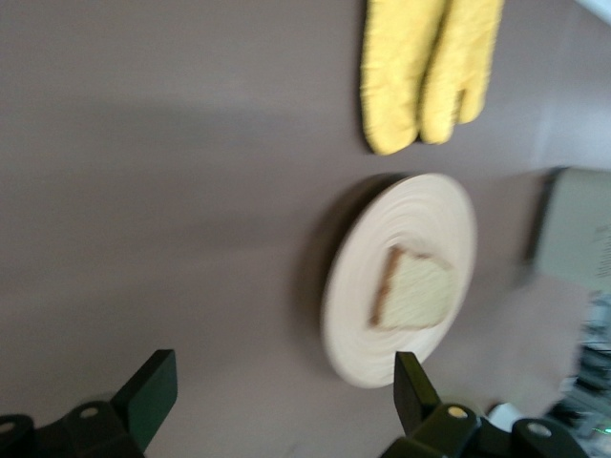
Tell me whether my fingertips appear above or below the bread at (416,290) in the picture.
In the picture, the fingertips are below the bread at (416,290).
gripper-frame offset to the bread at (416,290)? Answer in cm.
It's 16.3 cm right, 5.1 cm down and 35.9 cm forward.
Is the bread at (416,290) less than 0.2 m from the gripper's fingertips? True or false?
False
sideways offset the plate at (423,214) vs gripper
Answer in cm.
Just about 16.3 cm right.
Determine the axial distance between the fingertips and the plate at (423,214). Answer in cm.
33.6 cm in the pointing direction.
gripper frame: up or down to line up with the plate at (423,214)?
To aim directly at the plate at (423,214), the end effector must shift, in its own frame, up.
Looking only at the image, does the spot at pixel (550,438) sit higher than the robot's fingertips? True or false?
False.
